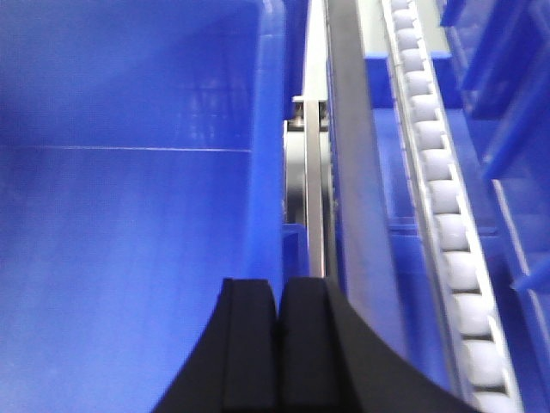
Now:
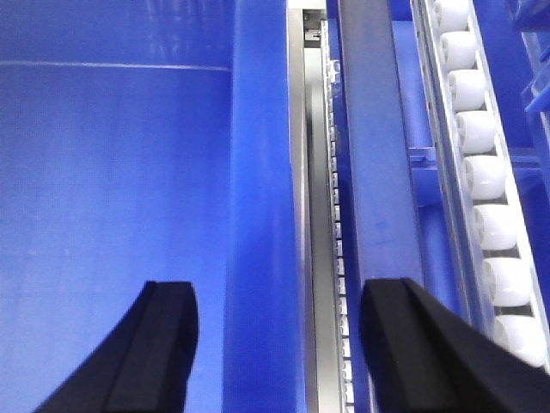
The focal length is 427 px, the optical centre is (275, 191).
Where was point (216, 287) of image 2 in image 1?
hidden
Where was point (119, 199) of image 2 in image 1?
[164, 242]
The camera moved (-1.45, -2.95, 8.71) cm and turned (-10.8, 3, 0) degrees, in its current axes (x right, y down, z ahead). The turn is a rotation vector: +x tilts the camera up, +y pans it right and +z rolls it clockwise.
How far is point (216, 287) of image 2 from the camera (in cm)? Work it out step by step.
Same point in image 1: hidden, so can't triangulate
Estimated depth ≈ 27.2 cm
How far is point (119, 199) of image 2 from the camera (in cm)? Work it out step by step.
Same point in image 1: (164, 242)
Lens distortion: small
Corrected for the turn = (164, 242) rotated by (10.8, -3, 0) degrees = (140, 161)
Disparity in y = 161 − 199 = -38 px
Pixels from centre = 161 − 191 = -30 px
Depth = (focal length × move down − pixels from centre × move ahead) ÷ disparity = (427 × (-2.95) − (-30) × 8.71) ÷ (-38) = (-1259.65 − (-261.3)) ÷ (-38) = -998.35 ÷ (-38) = 26.3 cm
